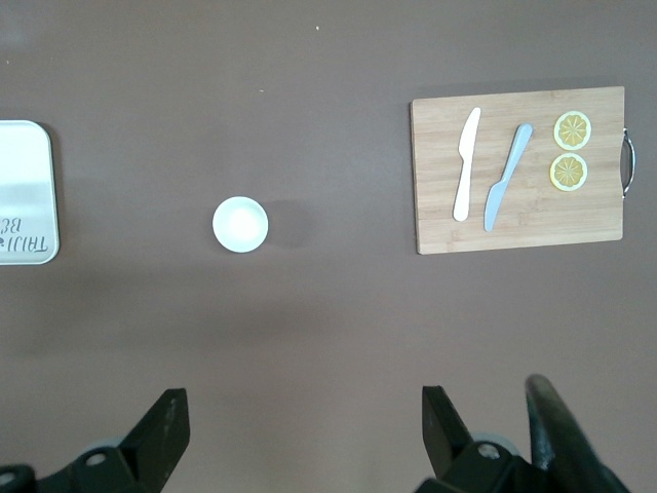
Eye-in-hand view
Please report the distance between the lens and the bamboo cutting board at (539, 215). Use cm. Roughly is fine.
63 cm
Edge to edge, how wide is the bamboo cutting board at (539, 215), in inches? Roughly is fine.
13 in
